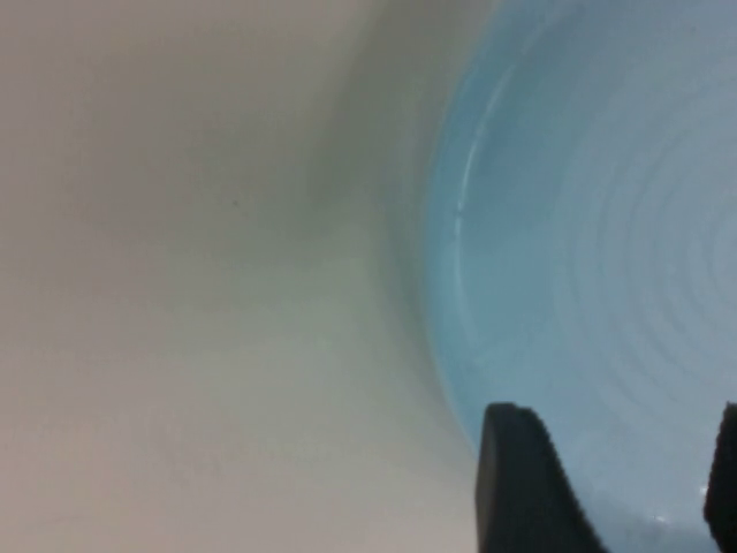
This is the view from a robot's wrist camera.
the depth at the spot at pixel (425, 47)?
18cm
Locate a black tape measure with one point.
Black tape measure not visible
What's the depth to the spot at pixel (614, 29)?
18cm
